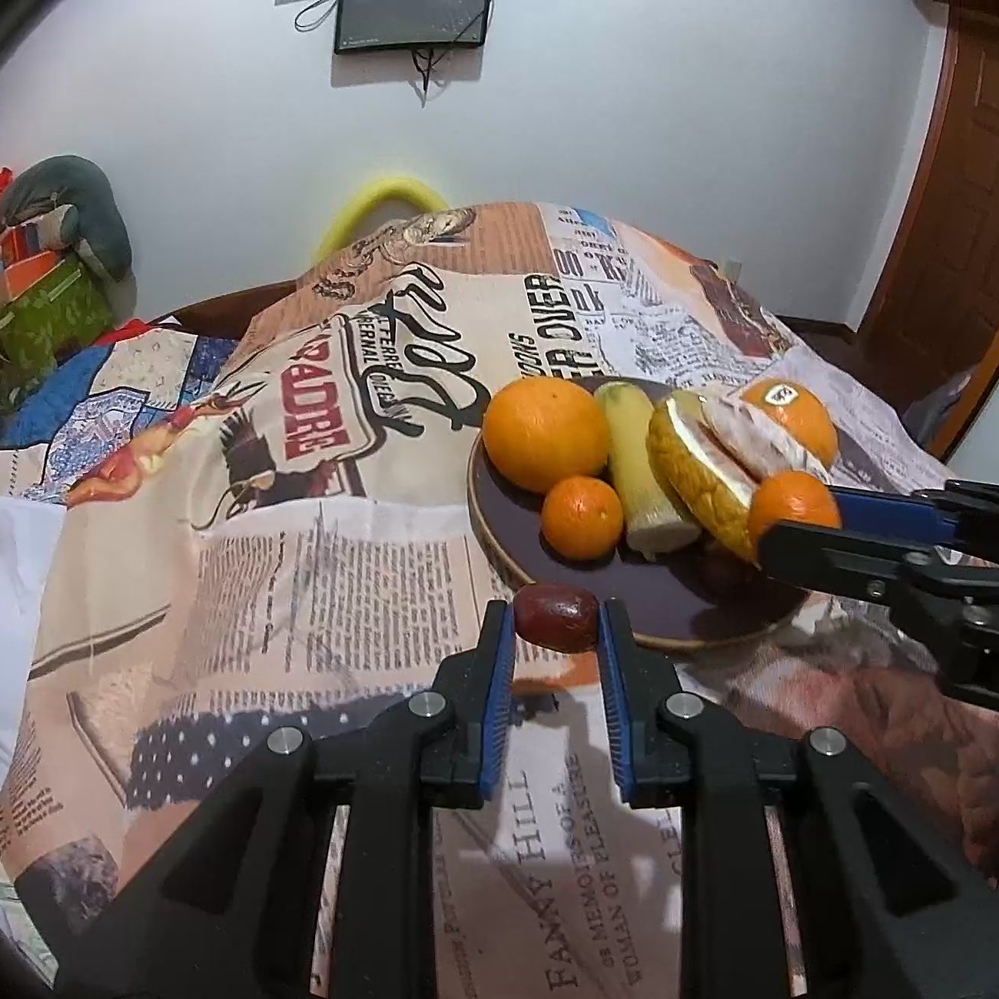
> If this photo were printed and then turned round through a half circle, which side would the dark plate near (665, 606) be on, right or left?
left
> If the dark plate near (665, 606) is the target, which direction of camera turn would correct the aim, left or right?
right
